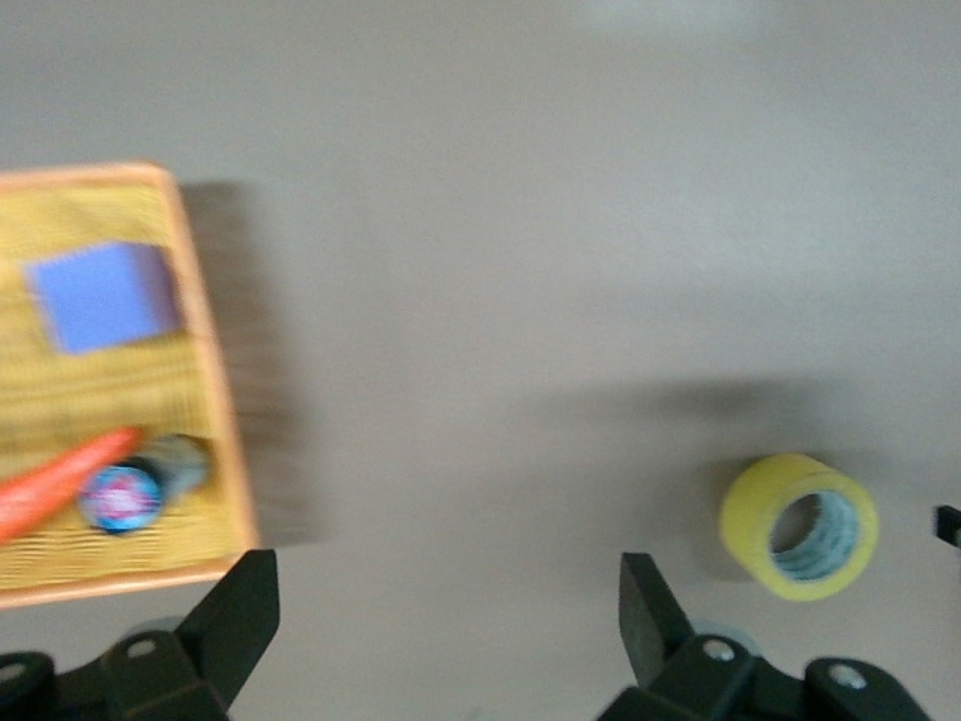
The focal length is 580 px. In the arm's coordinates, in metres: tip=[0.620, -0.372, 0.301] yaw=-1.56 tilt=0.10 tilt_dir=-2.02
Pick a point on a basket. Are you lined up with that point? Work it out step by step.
Basket: at (161, 383)
Where the gripper would land: (437, 395)
Offset right in the image ≈ -0.207 m
Offset up in the image ≈ 0.018 m
Image right, in the arm's axes = (cos(yaw), sin(yaw)) = (cos(-1.56), sin(-1.56)) = (0.011, -1.000)
Image up, in the arm's axes = (-sin(yaw), cos(yaw)) = (1.000, 0.011)
Move = offset right · image right + offset up · image up = -0.207 · (0.011, -1.000) + 0.018 · (1.000, 0.011) = (0.016, 0.207) m
Target = tip + move = (0.620, -0.372) + (0.016, 0.207) = (0.636, -0.165) m
Distance to move = √(0.016² + 0.207²) = 0.208 m
Lined up (within 0.02 m)? 0.208 ≥ 0.02, so no
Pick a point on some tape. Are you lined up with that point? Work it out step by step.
Tape: at (808, 571)
Where the gripper would land: (437, 395)
Offset right in the image ≈ 0.280 m
Offset up in the image ≈ -0.136 m
Image right, in the arm's axes = (cos(yaw), sin(yaw)) = (cos(-1.56), sin(-1.56)) = (0.011, -1.000)
Image up, in the arm's axes = (-sin(yaw), cos(yaw)) = (1.000, 0.011)
Move = offset right · image right + offset up · image up = 0.280 · (0.011, -1.000) + (-0.136) · (1.000, 0.011) = (-0.133, -0.281) m
Target = tip + move = (0.620, -0.372) + (-0.133, -0.281) = (0.487, -0.653) m
Distance to move = √((-0.133)² + (-0.281)²) = 0.311 m
Lined up (within 0.02 m)? 0.311 ≥ 0.02, so no
